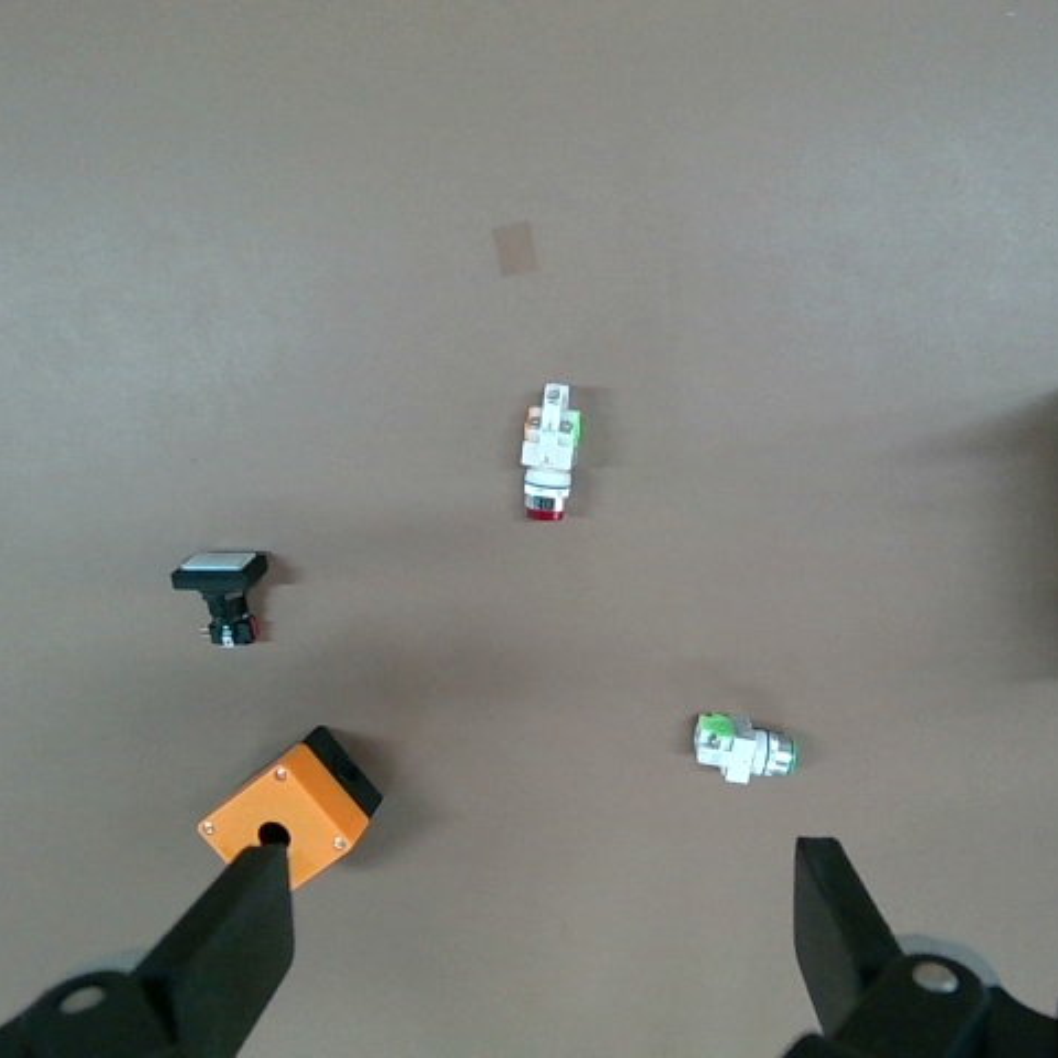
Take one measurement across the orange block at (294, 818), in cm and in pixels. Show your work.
Real span ≈ 7.1 cm
Opposite edges: (259, 775), (330, 862)
Apparent span = √((330 − 259)² + (862 − 775)²) = 112 px
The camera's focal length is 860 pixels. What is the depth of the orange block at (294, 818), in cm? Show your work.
Depth = focal length × real span ÷ apparent span = 860 × 7.1 ÷ 112 = 54.5 cm
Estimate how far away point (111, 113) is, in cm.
52.3
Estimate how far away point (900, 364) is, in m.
0.523
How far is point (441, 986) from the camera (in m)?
0.633
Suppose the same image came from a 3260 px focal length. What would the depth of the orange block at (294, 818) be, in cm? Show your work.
Depth = focal length × real span ÷ apparent span = 3260 × 7.1 ÷ 112 = 206.7 cm
